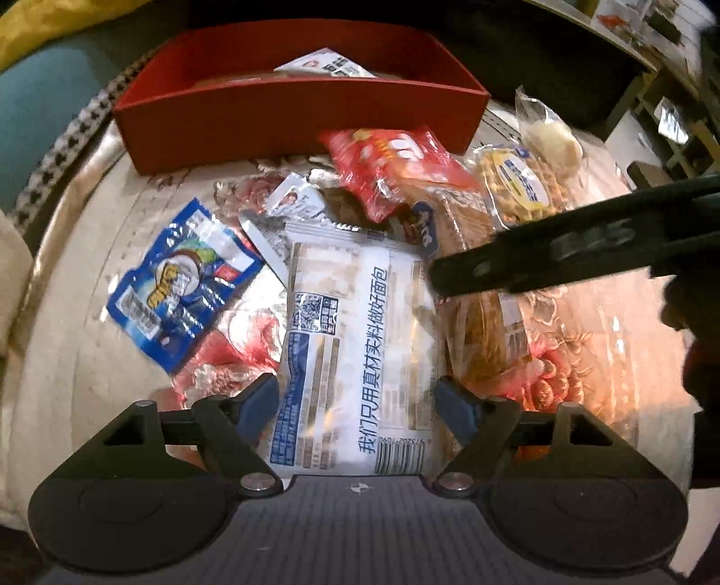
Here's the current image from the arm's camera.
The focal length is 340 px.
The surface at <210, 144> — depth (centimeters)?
21.5
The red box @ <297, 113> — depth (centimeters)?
20.9
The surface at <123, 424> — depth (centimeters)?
7.1
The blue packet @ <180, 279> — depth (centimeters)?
17.1
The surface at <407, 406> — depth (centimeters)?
15.1
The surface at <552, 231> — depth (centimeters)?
9.0
